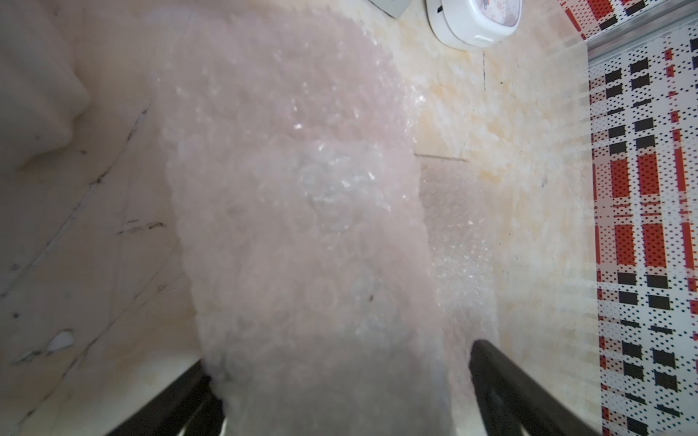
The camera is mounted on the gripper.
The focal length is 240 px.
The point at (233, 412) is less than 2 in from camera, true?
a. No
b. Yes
a
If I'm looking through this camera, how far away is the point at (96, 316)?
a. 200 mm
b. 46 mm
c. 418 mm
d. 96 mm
d
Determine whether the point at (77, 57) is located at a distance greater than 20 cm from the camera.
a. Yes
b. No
b
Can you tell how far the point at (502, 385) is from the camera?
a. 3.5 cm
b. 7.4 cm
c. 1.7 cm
b
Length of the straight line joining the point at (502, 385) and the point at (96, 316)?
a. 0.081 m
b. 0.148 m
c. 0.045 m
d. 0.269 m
b
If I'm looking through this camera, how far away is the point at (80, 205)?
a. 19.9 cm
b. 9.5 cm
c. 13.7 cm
b
